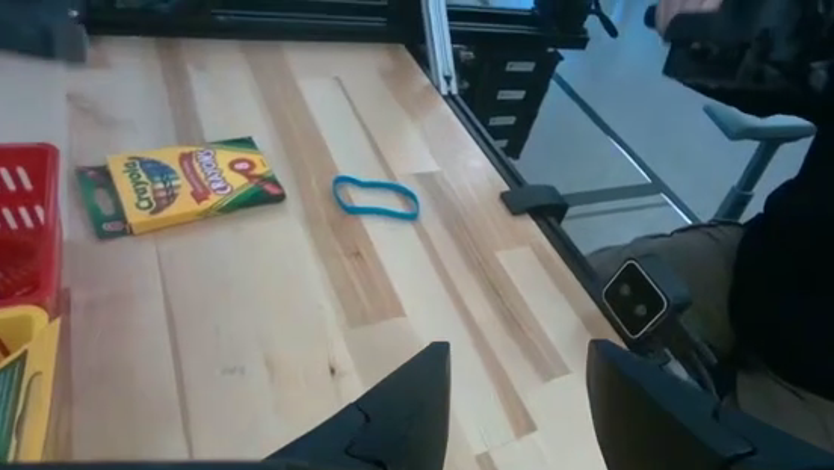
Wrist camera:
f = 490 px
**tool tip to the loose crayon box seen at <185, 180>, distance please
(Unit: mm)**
approx. 323 millimeters

